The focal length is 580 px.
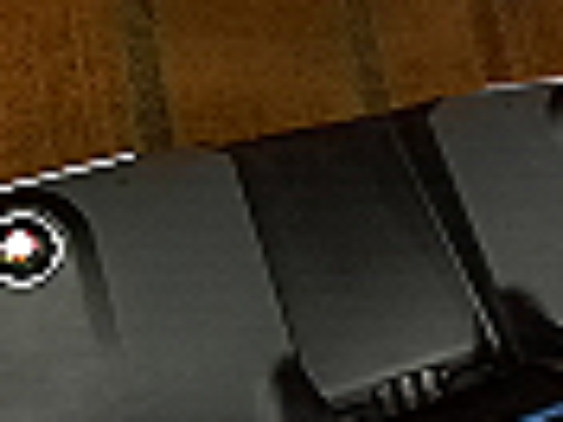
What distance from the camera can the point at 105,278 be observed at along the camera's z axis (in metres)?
0.417

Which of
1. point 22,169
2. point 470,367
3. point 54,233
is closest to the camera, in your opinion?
point 54,233

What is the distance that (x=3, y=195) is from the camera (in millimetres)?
414

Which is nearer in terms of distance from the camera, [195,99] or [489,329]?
[489,329]

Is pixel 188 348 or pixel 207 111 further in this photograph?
pixel 207 111

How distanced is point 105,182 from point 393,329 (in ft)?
0.859

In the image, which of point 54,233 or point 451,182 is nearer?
point 54,233

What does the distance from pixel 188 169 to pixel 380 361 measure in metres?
0.219

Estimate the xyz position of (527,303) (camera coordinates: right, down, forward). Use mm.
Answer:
(209, 80, 500)

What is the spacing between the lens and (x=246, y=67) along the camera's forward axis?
81.2 cm

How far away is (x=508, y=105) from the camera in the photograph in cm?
56.8

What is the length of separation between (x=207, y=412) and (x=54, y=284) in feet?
0.467

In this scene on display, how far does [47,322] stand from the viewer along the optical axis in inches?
15.63

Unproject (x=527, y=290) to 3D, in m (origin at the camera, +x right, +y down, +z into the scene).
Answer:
(0.211, 0.069, 0.505)

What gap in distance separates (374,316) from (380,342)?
0.022 metres

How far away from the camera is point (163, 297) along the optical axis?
1.386 ft

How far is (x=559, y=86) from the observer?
23.14 inches

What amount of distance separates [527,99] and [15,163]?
0.570 meters

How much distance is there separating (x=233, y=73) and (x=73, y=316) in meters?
0.486

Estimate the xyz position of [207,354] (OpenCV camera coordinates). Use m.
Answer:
(-0.054, 0.105, 0.415)

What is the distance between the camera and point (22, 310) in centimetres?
39.5

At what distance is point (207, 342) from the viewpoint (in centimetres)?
41.8

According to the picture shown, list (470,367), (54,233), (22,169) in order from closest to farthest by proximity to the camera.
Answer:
(54,233), (470,367), (22,169)
